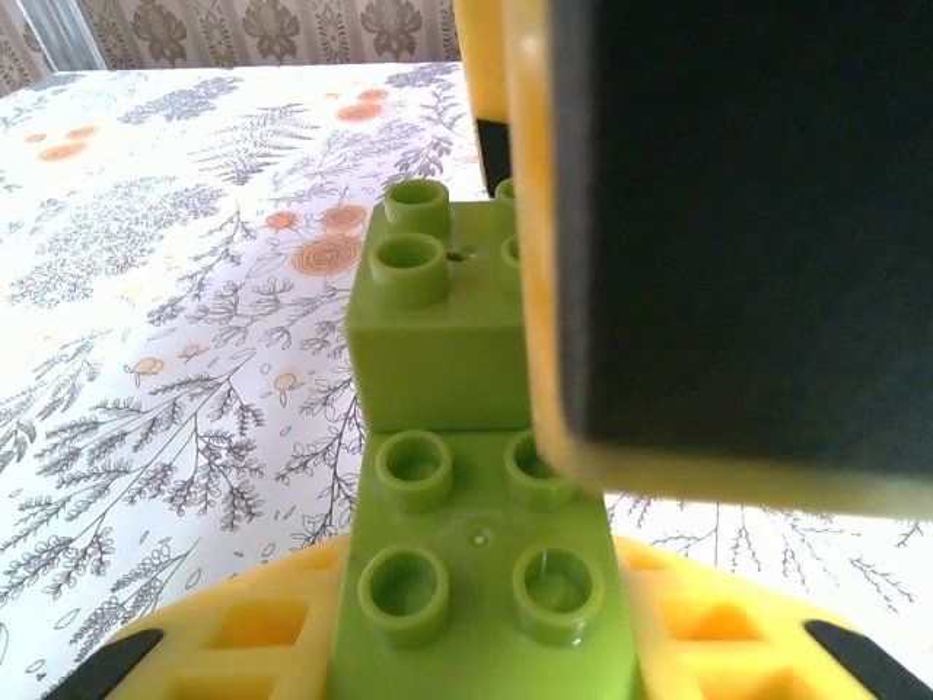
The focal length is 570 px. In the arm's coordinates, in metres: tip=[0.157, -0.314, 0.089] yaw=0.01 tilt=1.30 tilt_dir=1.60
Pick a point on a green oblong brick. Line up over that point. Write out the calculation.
Green oblong brick: pixel (481, 554)
Going straight down, the gripper lands at: (482, 558)
Gap right in the image ≈ 0.002 m
Gap up in the image ≈ -0.015 m
Image right, in the arm's axes = (cos(yaw), sin(yaw)) = (cos(0.01), sin(0.01)) = (1.000, 0.010)
Image up, in the arm's axes = (-sin(yaw), cos(yaw)) = (-0.010, 1.000)
Move = gap right × image right + gap up × image up = 0.002 × (1.000, 0.010) + (-0.015) × (-0.010, 1.000) = (0.002, -0.015) m
Target = tip + move = (0.157, -0.314) + (0.002, -0.015) = (0.159, -0.329) m
Length of the move = √(0.002² + (-0.015)²) = 0.015 m
Lined up to begin with (within 0.02 m)? 0.015 < 0.02, so yes
